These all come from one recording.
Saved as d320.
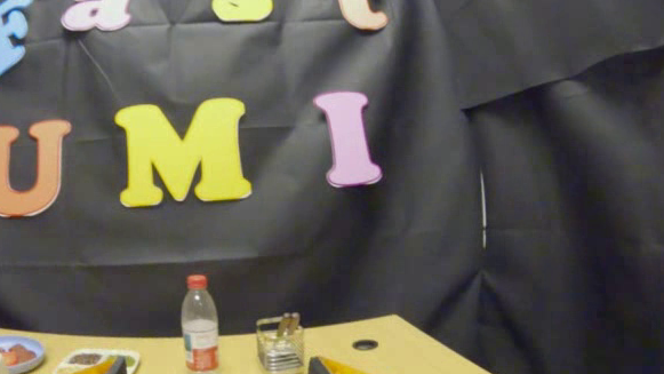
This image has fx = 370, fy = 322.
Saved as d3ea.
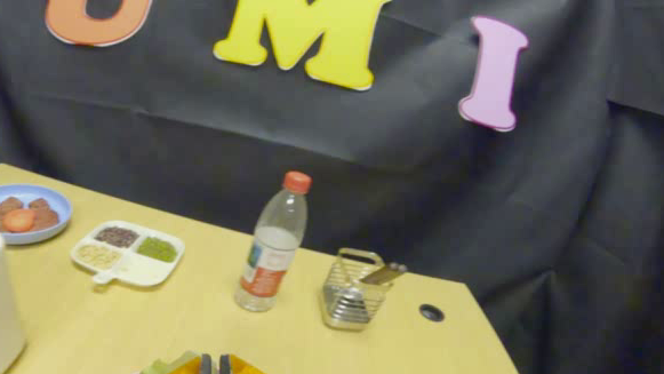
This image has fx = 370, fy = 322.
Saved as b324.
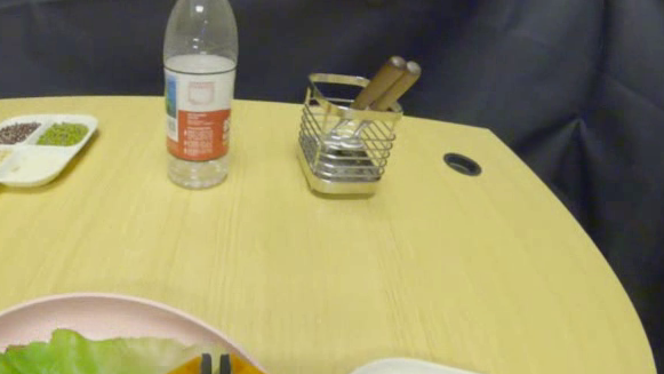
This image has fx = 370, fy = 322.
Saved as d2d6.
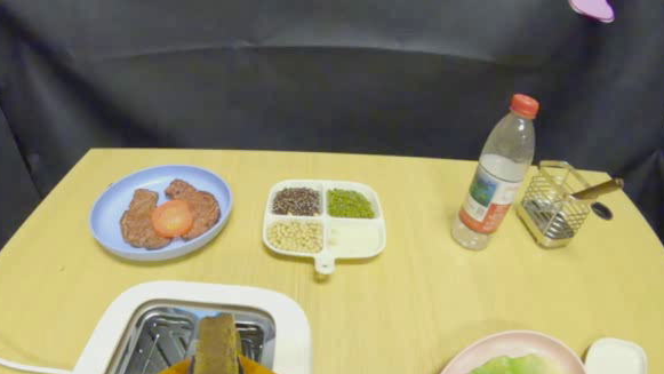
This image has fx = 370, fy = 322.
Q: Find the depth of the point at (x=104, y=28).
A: 0.538 m.
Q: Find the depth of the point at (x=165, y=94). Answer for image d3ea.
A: 0.728 m.
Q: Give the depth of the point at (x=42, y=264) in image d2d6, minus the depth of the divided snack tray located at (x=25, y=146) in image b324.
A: 0.055 m.
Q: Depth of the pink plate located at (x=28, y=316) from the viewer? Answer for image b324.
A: 0.149 m.
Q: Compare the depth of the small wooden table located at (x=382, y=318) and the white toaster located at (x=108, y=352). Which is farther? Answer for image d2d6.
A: The small wooden table.
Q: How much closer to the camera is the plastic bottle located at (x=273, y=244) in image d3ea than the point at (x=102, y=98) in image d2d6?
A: 0.154 m.
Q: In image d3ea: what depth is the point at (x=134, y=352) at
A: 0.332 m.
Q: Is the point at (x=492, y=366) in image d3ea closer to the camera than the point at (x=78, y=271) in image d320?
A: Yes.
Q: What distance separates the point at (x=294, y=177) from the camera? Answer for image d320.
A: 0.998 m.
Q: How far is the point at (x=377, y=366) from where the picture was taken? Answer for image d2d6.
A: 0.328 m.
